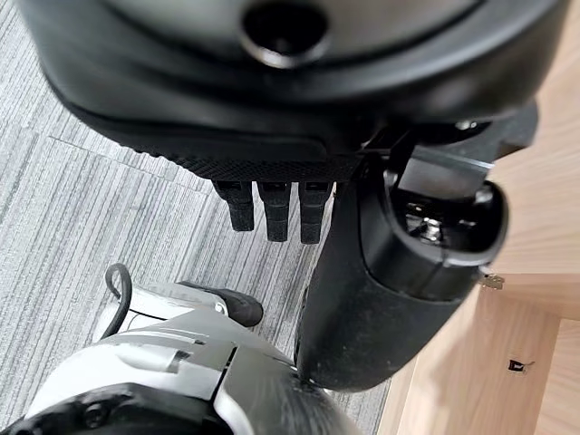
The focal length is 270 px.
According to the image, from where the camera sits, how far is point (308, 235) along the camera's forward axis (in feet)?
0.61

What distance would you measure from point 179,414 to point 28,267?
0.63 metres

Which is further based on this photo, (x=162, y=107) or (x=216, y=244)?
(x=216, y=244)

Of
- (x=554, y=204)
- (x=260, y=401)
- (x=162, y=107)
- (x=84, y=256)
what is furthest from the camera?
(x=84, y=256)

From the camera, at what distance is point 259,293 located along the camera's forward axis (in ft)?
1.88

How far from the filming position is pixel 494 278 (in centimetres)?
49.6

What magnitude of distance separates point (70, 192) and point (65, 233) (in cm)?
7.9

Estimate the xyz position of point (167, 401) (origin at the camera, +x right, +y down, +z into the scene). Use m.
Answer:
(-0.043, 0.055, 0.087)

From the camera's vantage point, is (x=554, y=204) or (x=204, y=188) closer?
(x=554, y=204)

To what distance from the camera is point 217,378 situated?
0.10 metres

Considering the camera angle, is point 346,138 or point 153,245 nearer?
point 346,138

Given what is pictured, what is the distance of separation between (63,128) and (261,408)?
2.233 ft

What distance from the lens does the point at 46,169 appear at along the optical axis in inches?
20.74

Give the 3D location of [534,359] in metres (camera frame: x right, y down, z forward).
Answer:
(0.487, 0.275, 0.568)

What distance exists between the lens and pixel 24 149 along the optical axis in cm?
52.1

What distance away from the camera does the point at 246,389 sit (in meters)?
0.10

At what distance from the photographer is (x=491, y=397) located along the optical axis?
1.786 ft

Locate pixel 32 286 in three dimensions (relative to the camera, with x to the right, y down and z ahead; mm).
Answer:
(-500, 110, 507)

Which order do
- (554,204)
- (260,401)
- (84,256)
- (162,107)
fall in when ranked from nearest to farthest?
(162,107), (260,401), (554,204), (84,256)

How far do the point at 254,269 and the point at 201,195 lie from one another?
0.627 ft

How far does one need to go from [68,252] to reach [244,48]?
654 millimetres

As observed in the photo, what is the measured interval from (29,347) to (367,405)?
66.0 cm

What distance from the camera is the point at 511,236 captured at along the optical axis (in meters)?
0.35
